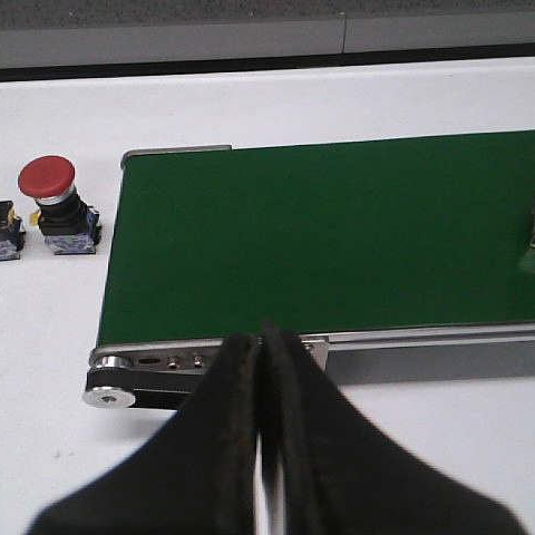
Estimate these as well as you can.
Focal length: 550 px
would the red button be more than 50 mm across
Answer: no
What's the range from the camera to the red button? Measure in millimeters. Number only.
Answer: 375
